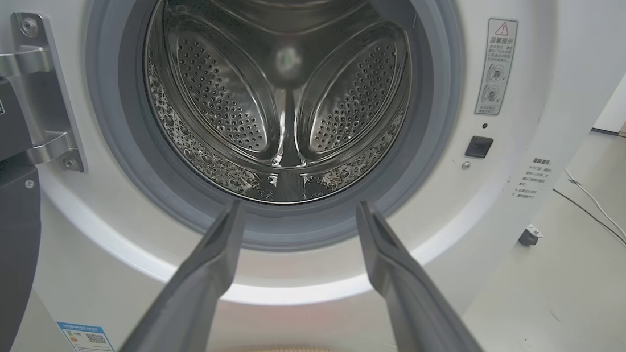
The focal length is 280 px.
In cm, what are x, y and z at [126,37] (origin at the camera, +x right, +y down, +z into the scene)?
(-15.7, -11.7, 22.7)

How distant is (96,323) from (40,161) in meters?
0.278

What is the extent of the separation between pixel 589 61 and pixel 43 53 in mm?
421

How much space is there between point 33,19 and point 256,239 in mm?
266

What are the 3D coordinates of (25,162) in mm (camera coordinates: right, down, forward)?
(-244, -11, 219)

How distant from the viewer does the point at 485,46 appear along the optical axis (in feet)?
0.706

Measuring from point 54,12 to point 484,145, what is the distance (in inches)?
14.37

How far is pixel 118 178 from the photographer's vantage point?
26.7 centimetres

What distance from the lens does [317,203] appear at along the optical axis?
0.352m

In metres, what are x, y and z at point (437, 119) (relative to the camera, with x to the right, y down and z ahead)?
(0.108, -0.049, 0.243)

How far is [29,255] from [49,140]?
107 millimetres

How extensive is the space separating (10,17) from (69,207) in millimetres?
173

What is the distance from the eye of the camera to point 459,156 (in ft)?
0.871

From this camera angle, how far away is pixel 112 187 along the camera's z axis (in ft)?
0.893

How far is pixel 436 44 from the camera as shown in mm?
214

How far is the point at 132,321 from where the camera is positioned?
1.212 ft

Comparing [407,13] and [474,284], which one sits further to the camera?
[474,284]

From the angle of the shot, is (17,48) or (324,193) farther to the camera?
(324,193)

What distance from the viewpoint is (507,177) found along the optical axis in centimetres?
26.7

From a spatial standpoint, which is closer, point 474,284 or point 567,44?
point 567,44

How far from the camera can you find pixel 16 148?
0.669 ft
